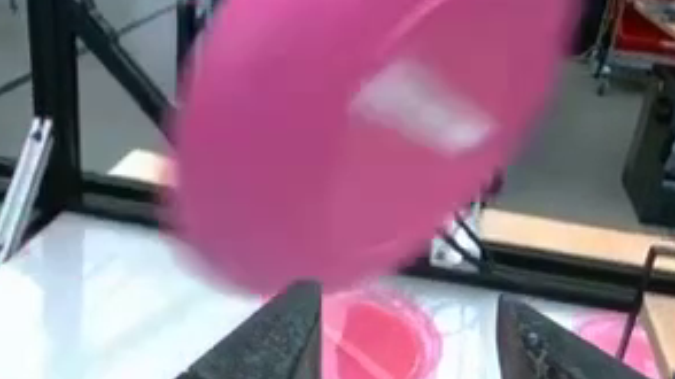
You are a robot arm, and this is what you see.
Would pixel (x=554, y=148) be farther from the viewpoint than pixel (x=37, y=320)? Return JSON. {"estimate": true}
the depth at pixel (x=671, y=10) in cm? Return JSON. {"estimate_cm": 290.4}
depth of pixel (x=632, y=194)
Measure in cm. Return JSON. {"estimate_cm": 286.4}
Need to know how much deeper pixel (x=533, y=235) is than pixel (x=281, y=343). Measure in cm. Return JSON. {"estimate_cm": 71.4}
